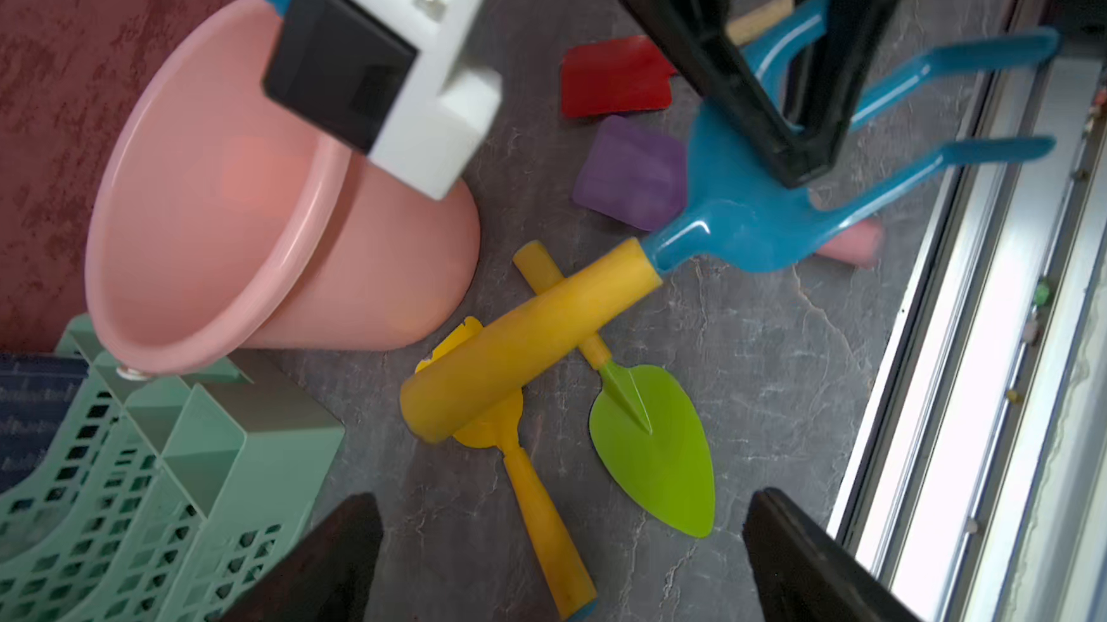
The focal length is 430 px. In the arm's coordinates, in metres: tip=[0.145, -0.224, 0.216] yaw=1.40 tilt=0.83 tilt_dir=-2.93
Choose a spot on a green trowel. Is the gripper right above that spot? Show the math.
Green trowel: pixel (646, 427)
Where the gripper would land: (683, 441)
Offset right in the picture ≈ -0.025 m
Offset up in the picture ≈ 0.008 m
Picture right, in the arm's axes = (cos(yaw), sin(yaw)) = (cos(1.40), sin(1.40)) = (0.170, 0.985)
Picture up, in the arm's axes = (-sin(yaw), cos(yaw)) = (-0.985, 0.170)
Move = offset right * picture right + offset up * picture up = -0.025 * (0.170, 0.985) + 0.008 * (-0.985, 0.170) = (-0.012, -0.023) m
Target = tip + move = (0.145, -0.224) + (-0.012, -0.023) = (0.133, -0.247) m
Distance to move = sqrt((-0.012)^2 + (-0.023)^2) = 0.026 m
Lined up (within 0.02 m)? 0.026 >= 0.02, so no
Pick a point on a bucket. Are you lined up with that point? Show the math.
Bucket: pixel (257, 239)
Where the gripper would land: (683, 441)
Offset right in the picture ≈ -0.308 m
Offset up in the picture ≈ 0.142 m
Picture right, in the arm's axes = (cos(yaw), sin(yaw)) = (cos(1.40), sin(1.40)) = (0.170, 0.985)
Picture up, in the arm's axes = (-sin(yaw), cos(yaw)) = (-0.985, 0.170)
Move = offset right * picture right + offset up * picture up = -0.308 * (0.170, 0.985) + 0.142 * (-0.985, 0.170) = (-0.192, -0.279) m
Target = tip + move = (0.145, -0.224) + (-0.192, -0.279) = (-0.047, -0.503) m
Distance to move = sqrt((-0.192)^2 + (-0.279)^2) = 0.339 m
Lined up (within 0.02 m)? 0.339 >= 0.02, so no
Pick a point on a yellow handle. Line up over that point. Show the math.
Yellow handle: pixel (536, 334)
Where the gripper would land: (683, 441)
Offset right in the picture ≈ -0.020 m
Offset up in the picture ≈ 0.042 m
Picture right, in the arm's axes = (cos(yaw), sin(yaw)) = (cos(1.40), sin(1.40)) = (0.170, 0.985)
Picture up, in the arm's axes = (-sin(yaw), cos(yaw)) = (-0.985, 0.170)
Move = offset right * picture right + offset up * picture up = -0.020 * (0.170, 0.985) + 0.042 * (-0.985, 0.170) = (-0.045, -0.013) m
Target = tip + move = (0.145, -0.224) + (-0.045, -0.013) = (0.100, -0.237) m
Distance to move = sqrt((-0.045)^2 + (-0.013)^2) = 0.047 m
Lined up before the move (within 0.02 m)? 0.047 >= 0.02, so no
